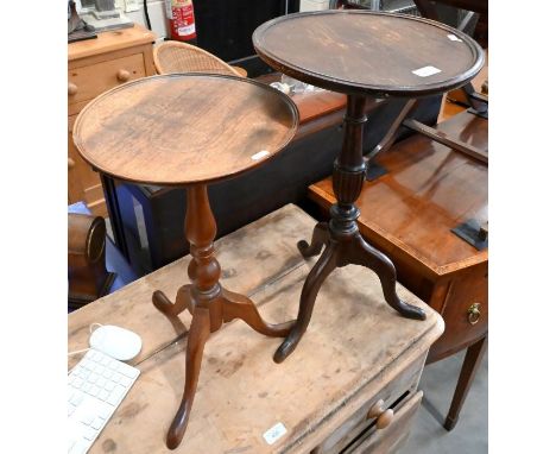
Which is bigger, really: the white computer mouse or the round mahogany tabletop at (x=370, y=52)?
Answer: It's the round mahogany tabletop.
What is the length of the mahogany tripod table at (x=191, y=159) at its widest or tallest, whichever is longer? Give it in m.
Answer: Around 0.67 metres long.
will need to grip the white computer mouse, how wide is it
Give it in m.
Answer: That'd be about 0.06 metres.
